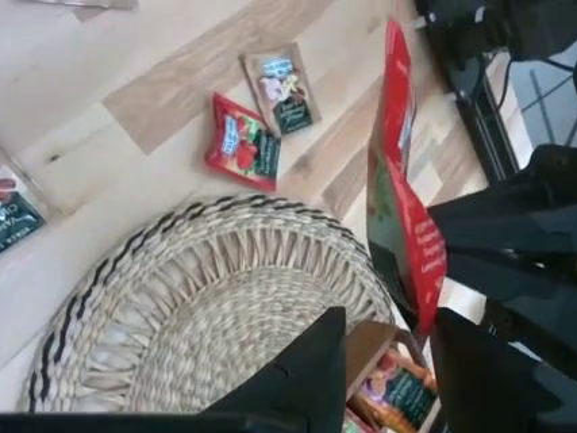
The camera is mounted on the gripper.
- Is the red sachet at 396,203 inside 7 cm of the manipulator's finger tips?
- yes
